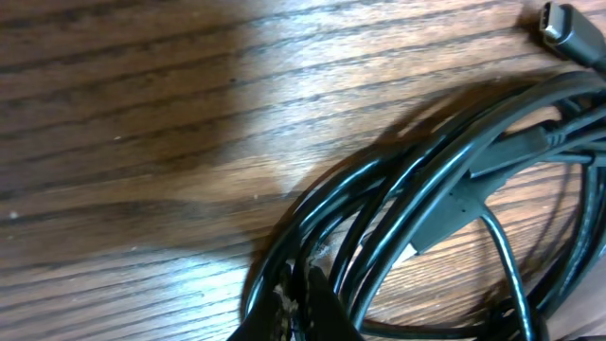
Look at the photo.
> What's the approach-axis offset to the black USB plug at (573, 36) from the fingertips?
2.9 cm.
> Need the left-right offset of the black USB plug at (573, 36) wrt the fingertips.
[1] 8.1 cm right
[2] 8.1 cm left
1
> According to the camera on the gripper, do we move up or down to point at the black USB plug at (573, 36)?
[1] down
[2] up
2
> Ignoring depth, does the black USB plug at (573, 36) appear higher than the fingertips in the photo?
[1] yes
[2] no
1
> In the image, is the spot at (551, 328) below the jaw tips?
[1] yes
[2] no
1
